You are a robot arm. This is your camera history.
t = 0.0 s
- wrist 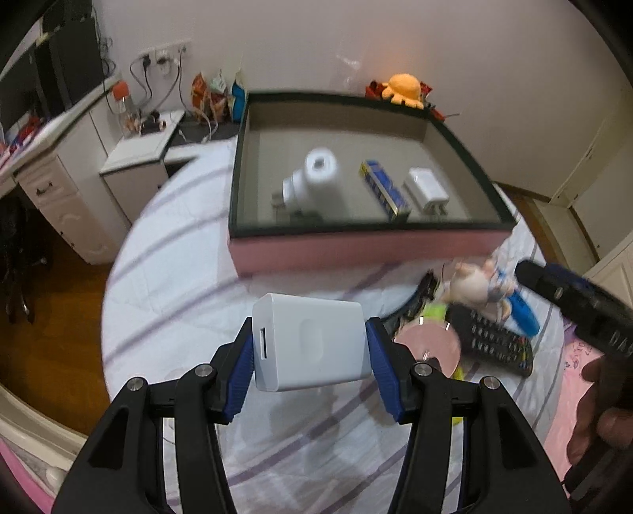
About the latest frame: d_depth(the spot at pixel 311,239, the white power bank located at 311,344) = 6.8 centimetres.
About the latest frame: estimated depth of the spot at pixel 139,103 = 73.5 centimetres.
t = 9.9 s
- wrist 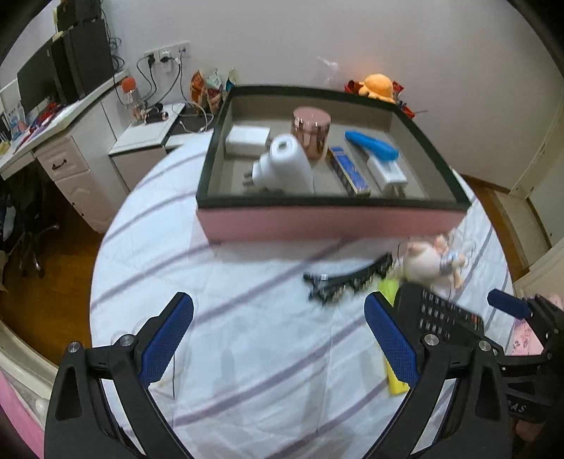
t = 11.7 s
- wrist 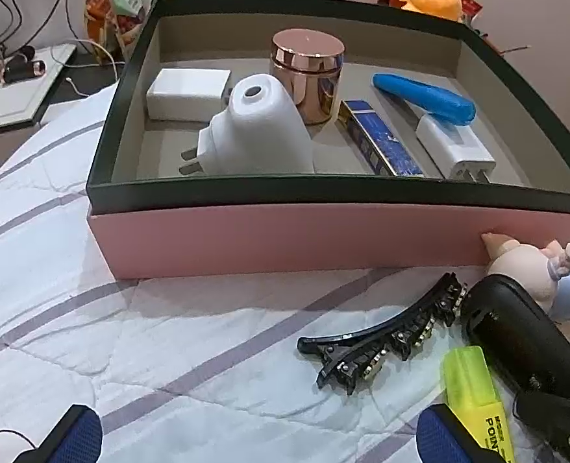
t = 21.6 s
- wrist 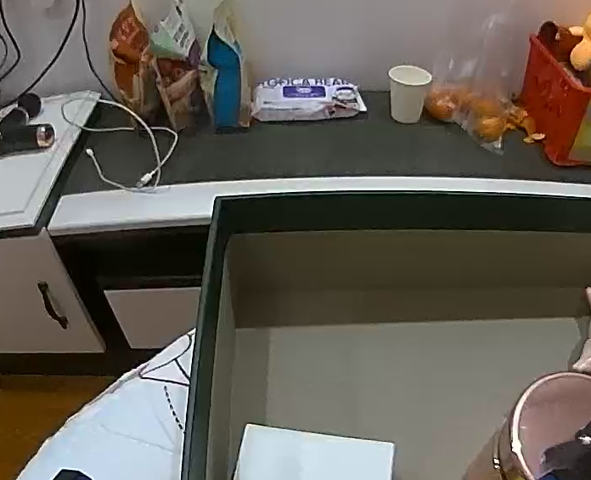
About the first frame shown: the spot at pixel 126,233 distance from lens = 90.2 centimetres.
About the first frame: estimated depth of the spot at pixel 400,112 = 30.3 centimetres.
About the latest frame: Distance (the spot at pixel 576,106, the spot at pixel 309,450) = 81.2 centimetres.
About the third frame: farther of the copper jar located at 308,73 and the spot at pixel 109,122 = The copper jar located at 308,73.
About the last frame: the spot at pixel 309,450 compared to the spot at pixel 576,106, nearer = The spot at pixel 309,450.
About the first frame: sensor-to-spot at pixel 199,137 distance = 79.1 centimetres.
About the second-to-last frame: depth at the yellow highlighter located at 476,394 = 14.8 centimetres.
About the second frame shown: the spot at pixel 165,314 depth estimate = 8.4 centimetres.
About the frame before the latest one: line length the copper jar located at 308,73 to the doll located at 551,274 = 17.4 centimetres.
